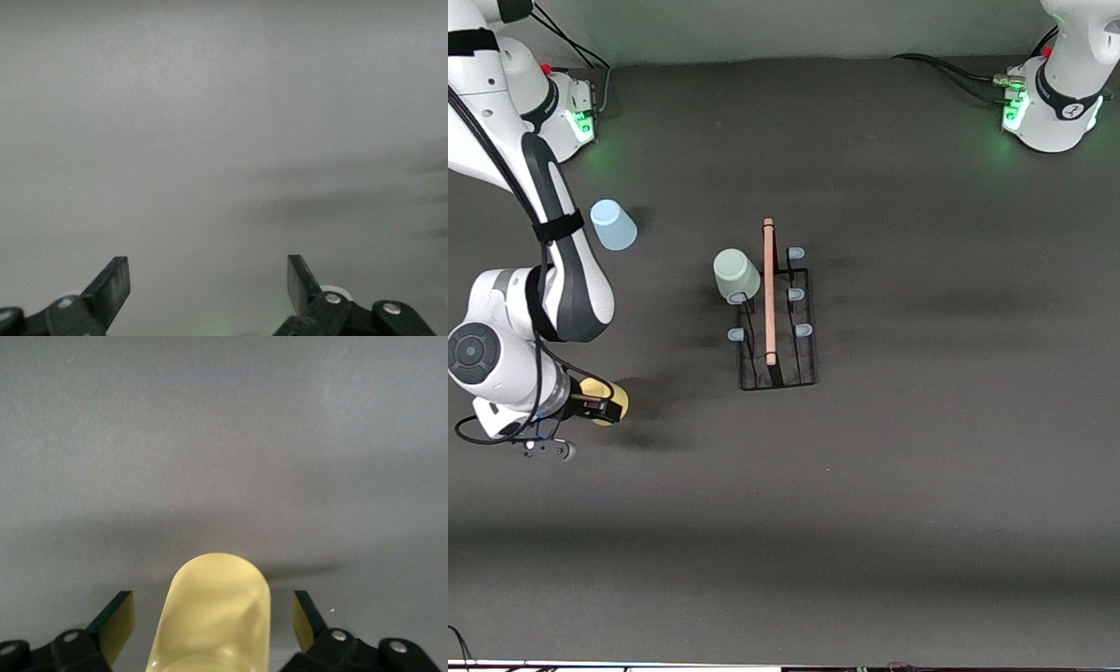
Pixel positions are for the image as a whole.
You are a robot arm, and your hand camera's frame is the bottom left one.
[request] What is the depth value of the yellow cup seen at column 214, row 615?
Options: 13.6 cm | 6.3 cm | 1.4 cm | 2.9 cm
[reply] 13.6 cm
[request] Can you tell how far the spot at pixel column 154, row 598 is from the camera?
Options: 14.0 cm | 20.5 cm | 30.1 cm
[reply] 20.5 cm
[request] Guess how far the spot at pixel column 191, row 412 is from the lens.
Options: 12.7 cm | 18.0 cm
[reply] 18.0 cm
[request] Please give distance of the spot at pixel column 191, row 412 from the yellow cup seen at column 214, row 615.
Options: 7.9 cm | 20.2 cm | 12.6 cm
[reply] 12.6 cm
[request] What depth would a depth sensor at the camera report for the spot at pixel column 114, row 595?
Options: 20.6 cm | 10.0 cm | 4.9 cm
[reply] 20.6 cm
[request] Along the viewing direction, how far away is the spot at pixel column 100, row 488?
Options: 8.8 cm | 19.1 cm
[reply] 19.1 cm
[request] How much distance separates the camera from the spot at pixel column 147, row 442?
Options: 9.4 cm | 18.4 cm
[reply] 18.4 cm
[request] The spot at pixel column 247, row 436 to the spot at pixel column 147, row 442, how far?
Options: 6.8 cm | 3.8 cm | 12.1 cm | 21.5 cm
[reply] 6.8 cm
